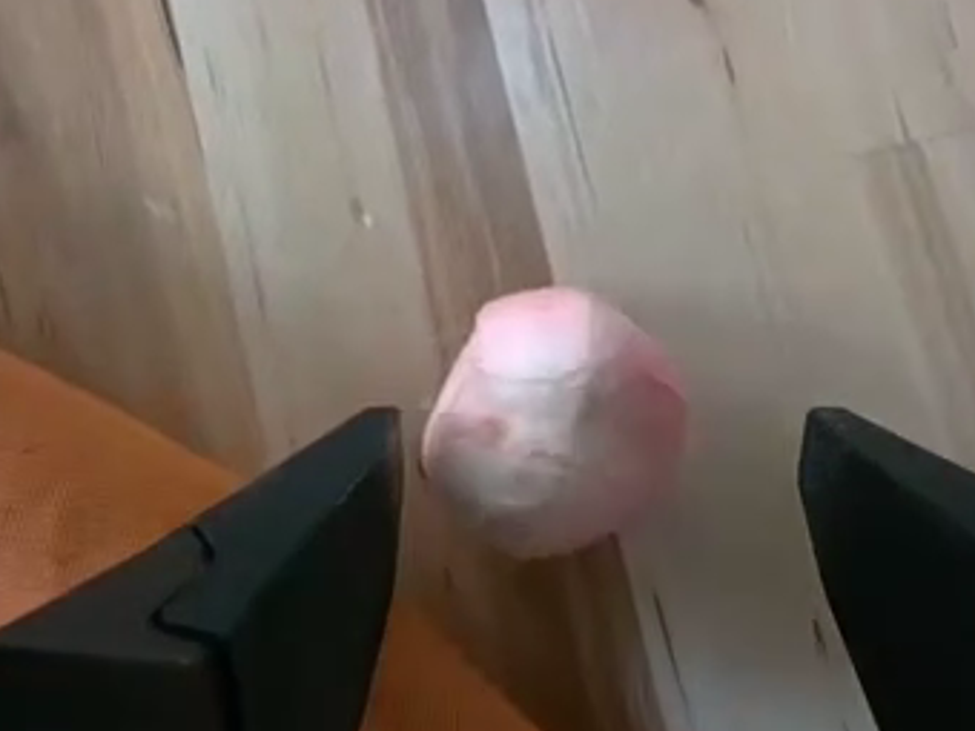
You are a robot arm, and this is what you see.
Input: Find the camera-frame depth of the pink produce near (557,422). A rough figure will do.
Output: 107mm.
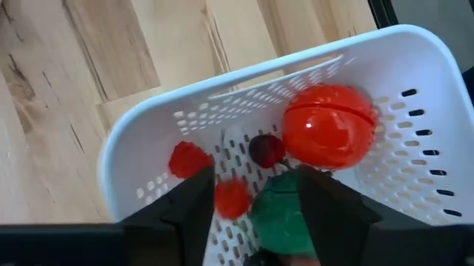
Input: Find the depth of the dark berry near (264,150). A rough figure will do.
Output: 157mm.
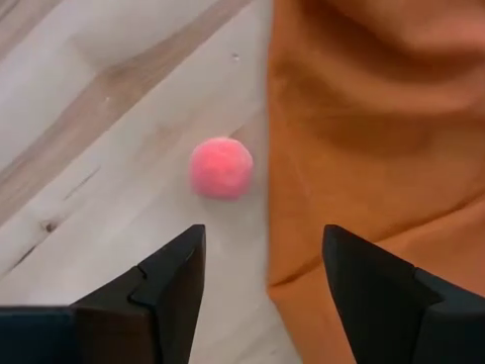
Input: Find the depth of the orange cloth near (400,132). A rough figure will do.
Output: 160mm.
